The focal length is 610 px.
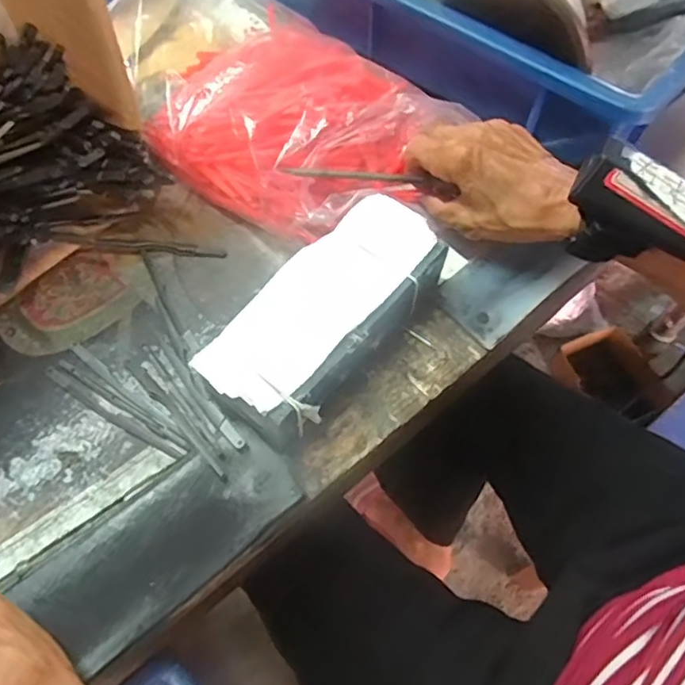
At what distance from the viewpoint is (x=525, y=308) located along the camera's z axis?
387 mm

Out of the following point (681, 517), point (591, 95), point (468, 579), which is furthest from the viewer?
point (468, 579)

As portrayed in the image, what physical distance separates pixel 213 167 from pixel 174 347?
12.7cm

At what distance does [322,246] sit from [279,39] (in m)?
0.187

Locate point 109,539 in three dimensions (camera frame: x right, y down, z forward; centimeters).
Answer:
(-11.6, 9.8, 30.4)

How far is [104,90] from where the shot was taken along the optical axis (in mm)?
357

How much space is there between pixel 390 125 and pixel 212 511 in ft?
0.845

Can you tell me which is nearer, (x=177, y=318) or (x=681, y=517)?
(x=177, y=318)

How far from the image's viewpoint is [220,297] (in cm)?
39.3

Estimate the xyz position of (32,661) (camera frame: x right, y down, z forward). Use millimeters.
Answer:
(-118, 121, 234)

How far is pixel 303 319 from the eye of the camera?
334mm

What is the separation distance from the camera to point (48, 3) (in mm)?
319

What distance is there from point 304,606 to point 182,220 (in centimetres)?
31.2

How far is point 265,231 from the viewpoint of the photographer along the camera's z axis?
415 mm

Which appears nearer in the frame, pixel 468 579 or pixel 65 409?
pixel 65 409

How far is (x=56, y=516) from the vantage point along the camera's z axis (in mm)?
322

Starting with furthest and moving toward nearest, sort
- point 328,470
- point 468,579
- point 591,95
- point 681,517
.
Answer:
point 468,579, point 681,517, point 591,95, point 328,470

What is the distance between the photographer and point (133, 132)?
372 millimetres

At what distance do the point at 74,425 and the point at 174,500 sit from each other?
0.265 ft

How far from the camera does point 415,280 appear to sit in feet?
1.155

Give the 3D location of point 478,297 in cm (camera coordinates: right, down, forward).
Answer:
(8.6, -2.9, 39.2)

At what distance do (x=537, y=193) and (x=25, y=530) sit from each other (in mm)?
332

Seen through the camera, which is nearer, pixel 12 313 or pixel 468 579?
pixel 12 313
